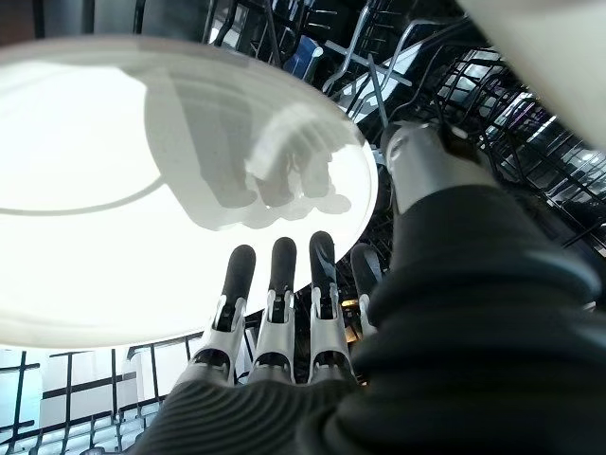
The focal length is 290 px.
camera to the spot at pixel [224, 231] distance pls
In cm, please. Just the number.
16.5
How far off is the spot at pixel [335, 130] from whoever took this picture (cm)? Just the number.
11.4
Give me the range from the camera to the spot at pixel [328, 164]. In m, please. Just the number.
0.129
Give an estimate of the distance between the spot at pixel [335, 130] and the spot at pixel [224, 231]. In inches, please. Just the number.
3.4
